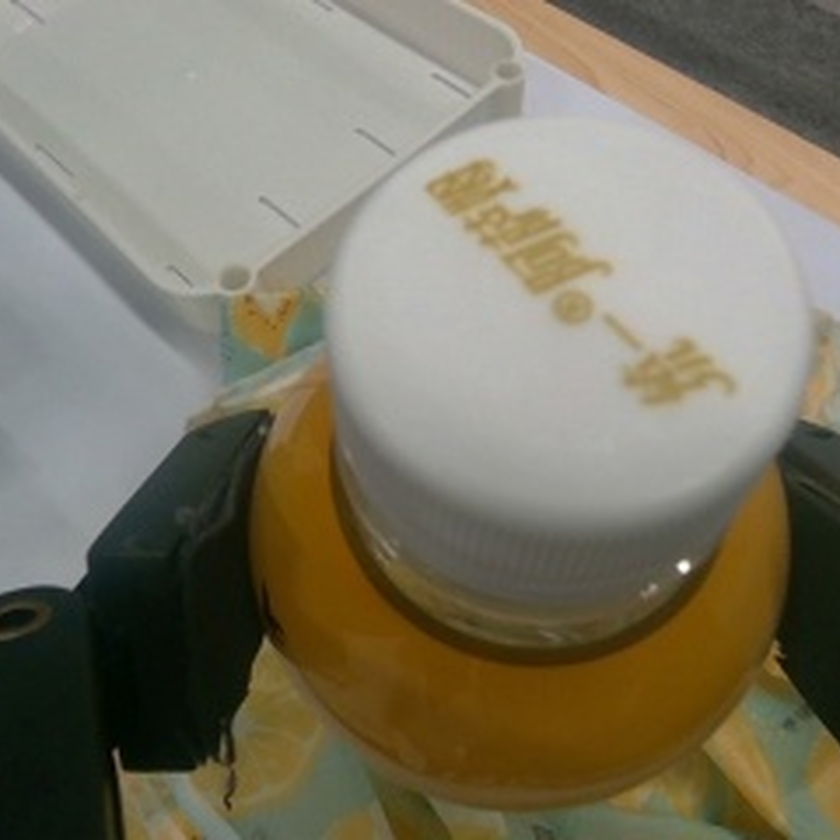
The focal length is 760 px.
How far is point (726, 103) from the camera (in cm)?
41.9
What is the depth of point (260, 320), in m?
0.278
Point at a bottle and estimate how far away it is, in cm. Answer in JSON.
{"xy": [519, 512], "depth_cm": 4.9}
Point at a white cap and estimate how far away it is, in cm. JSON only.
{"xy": [572, 313], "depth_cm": 5.4}
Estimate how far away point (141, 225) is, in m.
0.362
